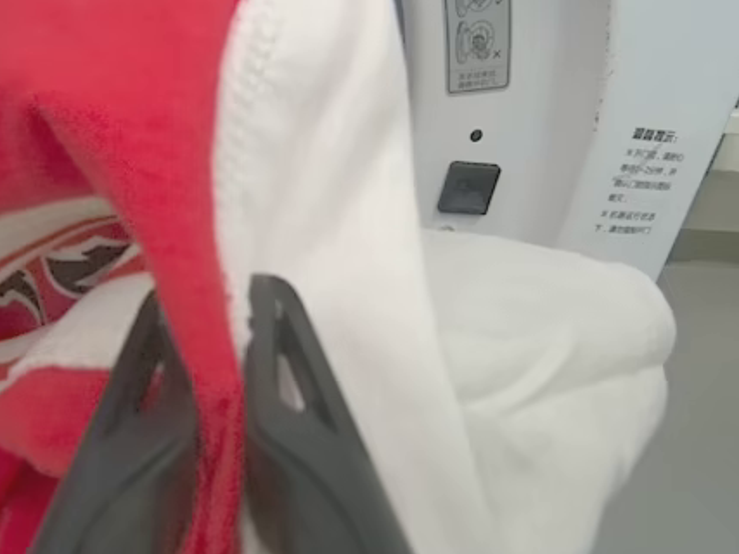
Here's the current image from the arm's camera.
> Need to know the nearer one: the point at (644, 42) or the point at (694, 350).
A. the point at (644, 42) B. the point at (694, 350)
A
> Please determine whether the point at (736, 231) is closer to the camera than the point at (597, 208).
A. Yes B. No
B
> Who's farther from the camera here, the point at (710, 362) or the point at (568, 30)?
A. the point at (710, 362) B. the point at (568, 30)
A
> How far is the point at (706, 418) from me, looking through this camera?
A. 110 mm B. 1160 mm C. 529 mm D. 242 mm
B
